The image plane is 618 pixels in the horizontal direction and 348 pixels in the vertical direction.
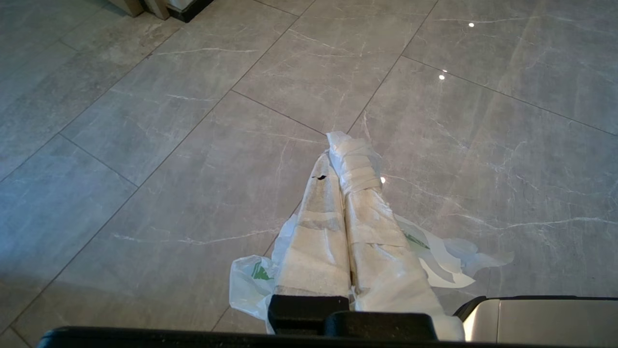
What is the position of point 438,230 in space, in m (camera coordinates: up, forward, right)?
(-0.128, 0.759, 0.319)

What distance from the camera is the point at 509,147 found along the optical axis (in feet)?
2.807

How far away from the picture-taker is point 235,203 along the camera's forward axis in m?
0.825

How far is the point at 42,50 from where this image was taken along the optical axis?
1.162 m

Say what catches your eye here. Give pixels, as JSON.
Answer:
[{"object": "trash bag", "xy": [251, 281]}]

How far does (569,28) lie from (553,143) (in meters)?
0.512

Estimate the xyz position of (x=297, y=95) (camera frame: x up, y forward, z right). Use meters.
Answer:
(0.257, 0.981, -0.033)

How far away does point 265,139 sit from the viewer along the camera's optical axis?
2.992ft

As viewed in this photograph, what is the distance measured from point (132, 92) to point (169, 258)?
60.0 centimetres

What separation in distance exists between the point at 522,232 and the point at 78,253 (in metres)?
1.103

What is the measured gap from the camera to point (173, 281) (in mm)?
740

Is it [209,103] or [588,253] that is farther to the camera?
[209,103]

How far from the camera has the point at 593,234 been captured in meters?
0.736

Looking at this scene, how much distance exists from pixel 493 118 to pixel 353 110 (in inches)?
16.01

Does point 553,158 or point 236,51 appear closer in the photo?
point 553,158

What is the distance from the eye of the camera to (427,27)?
3.592ft

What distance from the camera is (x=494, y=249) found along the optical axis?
732 mm
